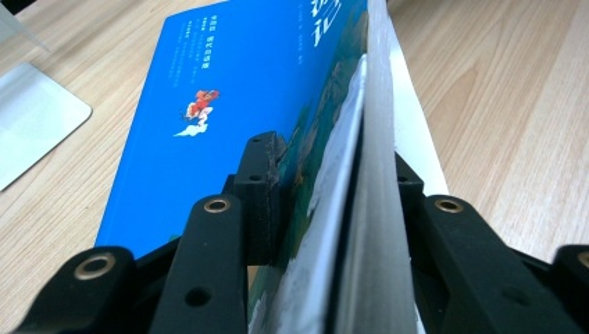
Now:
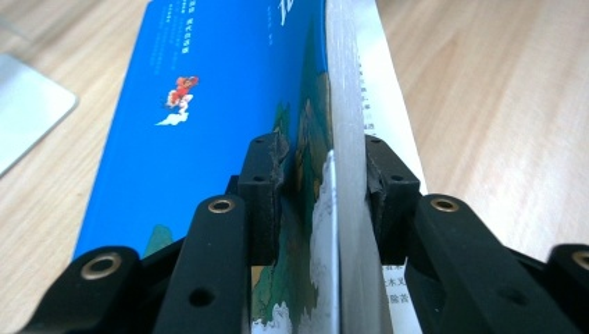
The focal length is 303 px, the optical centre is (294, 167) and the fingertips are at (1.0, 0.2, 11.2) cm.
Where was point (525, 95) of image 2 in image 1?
[550, 128]
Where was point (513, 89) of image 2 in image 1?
[536, 121]
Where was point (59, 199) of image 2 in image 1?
[66, 212]
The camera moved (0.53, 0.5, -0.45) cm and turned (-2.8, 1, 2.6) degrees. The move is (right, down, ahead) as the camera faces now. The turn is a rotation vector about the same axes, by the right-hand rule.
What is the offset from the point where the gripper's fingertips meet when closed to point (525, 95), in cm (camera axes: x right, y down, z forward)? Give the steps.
Match in image 1: (550, 128)
Lens distortion: small
Corrected for the turn = (550, 128) rotated by (2.8, -1, -2.6) degrees = (541, 102)
Disparity in x = 541 - 525 = 16 px
Pixels from centre = 541 - 294 = 247 px
Depth = (focal length × move right - pixels from centre × move ahead) / disparity = (303 × 0.53 - 247 × (-0.45)) / 16 = (160.59 - (-111.15)) / 16 = 271.74 / 16 = 17.0 cm
Right of the camera ≈ 13.2 cm
Down from the camera ≈ -4.1 cm
Offset = (right, down, depth) - fingertips = (13.2, -4.1, 17.0) - (1.0, 0.2, 11.2) = (12.2, -4.3, 5.8) cm
Would the fingertips close on that exact spot? no
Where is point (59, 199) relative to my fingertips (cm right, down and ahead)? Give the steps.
Match in image 1: (66, 212)
Lens distortion: small
Corrected for the turn = (66, 212) rotated by (2.8, -1, -2.6) degrees = (61, 208)
Disparity in y = 208 - 199 = 9 px, too small to triangulate
Depth ≈ 19.6 cm
Right of the camera ≈ -15.4 cm
Down from the camera ≈ 2.1 cm
Offset = (right, down, depth) - fingertips = (-15.4, 2.1, 19.6) - (1.0, 0.2, 11.2) = (-16.4, 1.9, 8.4) cm
Would the fingertips close on that exact spot? no
